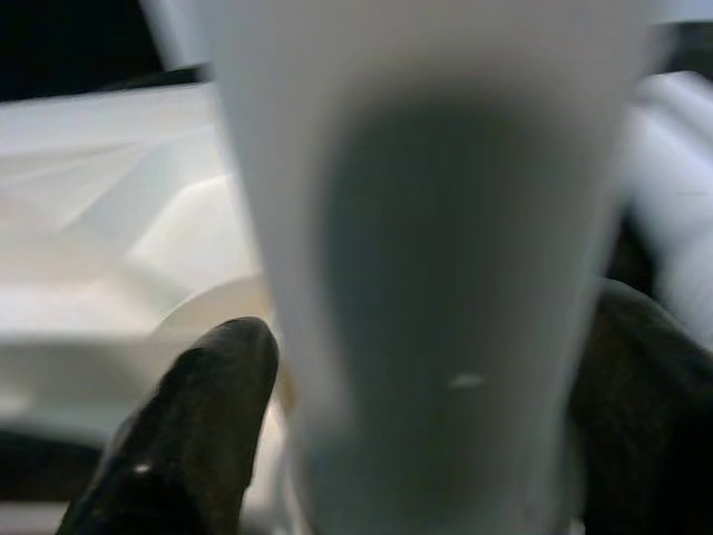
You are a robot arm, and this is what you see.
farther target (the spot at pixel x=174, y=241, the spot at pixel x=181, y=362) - the spot at pixel x=174, y=241
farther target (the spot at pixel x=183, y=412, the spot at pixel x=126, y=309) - the spot at pixel x=126, y=309
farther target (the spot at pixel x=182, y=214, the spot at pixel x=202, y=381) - the spot at pixel x=182, y=214
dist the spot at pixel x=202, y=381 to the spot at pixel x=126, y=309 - 13.1 cm
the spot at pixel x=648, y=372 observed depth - 6.5 cm
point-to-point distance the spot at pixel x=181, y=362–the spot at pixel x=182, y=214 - 17.6 cm
